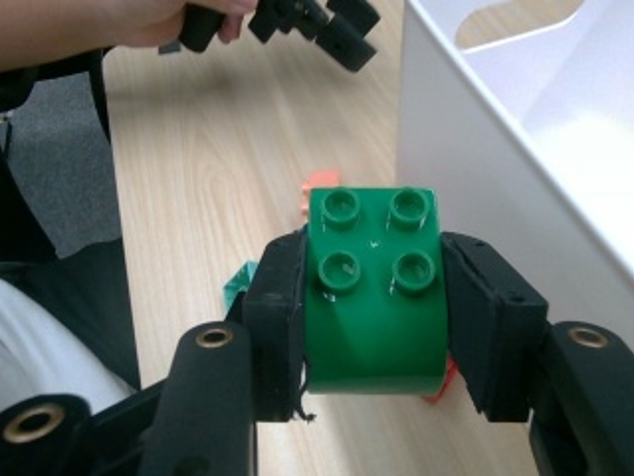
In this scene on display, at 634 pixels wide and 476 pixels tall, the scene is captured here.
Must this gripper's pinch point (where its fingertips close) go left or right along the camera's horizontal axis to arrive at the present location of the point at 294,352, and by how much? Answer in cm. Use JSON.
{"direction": "left", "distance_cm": 1.8}

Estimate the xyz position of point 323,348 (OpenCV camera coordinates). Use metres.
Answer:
(0.002, 0.024, 0.092)

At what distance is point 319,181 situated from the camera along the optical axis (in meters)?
0.274

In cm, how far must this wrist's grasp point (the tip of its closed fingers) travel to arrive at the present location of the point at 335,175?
17.0

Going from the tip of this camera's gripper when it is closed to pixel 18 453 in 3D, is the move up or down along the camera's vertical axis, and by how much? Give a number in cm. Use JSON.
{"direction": "down", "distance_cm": 1.9}

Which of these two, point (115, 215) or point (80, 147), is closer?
point (115, 215)

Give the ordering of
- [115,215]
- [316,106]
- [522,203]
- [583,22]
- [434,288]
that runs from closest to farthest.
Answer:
[434,288] → [522,203] → [583,22] → [316,106] → [115,215]

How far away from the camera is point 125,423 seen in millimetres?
65

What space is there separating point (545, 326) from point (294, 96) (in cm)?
33.0

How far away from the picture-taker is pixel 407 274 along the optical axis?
0.310 ft

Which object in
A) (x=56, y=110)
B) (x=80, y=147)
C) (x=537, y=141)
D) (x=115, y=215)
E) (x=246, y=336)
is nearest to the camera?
(x=246, y=336)

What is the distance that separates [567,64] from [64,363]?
386 mm

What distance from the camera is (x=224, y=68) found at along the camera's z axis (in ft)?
1.290

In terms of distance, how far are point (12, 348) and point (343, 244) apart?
29.3 cm

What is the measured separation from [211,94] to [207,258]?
6.49 inches

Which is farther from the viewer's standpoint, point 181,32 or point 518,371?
point 181,32

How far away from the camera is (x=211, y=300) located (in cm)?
27.2

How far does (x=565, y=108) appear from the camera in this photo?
301 mm

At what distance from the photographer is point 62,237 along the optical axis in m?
1.086

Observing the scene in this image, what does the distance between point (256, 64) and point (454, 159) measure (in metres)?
0.272

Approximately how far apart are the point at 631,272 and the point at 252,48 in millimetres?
382

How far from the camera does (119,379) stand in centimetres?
29.4

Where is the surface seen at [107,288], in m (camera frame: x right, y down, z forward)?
(-0.169, 0.041, 0.355)

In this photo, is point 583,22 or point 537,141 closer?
point 583,22

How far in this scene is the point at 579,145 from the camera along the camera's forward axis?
0.988ft

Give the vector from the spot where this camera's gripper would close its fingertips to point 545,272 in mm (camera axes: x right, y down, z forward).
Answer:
(62, 5, 27)

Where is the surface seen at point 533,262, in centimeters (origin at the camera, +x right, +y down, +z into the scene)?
(7.5, 0.9, 14.4)
